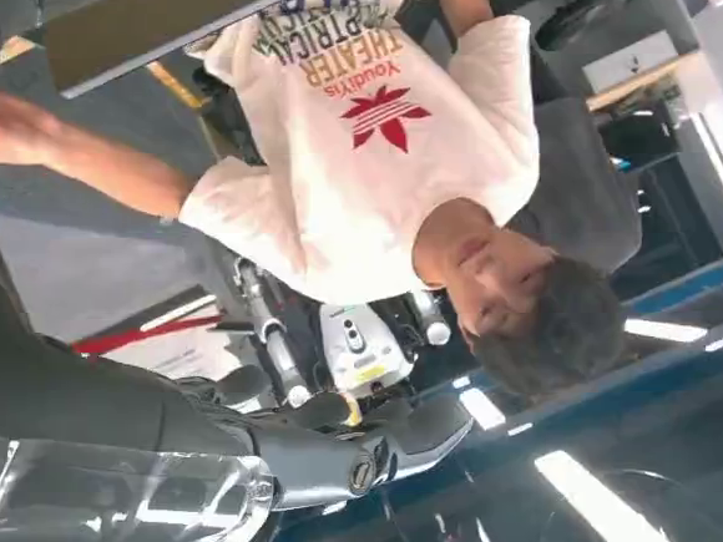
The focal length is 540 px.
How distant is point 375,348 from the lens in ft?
6.401

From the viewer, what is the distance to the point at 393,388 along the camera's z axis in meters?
2.069

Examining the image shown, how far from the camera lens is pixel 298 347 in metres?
2.092

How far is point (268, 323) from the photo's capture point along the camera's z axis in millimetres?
2075

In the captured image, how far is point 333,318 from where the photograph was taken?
6.449 ft
